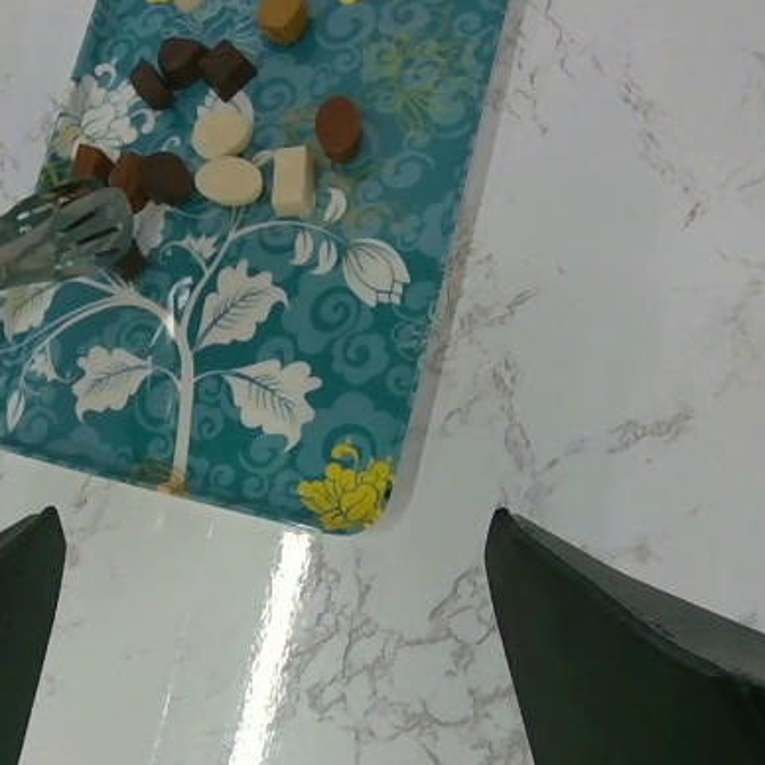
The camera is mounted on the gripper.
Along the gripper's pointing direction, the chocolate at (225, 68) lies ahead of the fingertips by 15 inches.
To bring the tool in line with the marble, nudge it right.
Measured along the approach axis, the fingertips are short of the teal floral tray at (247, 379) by 8 inches.
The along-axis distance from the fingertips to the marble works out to 7 inches.
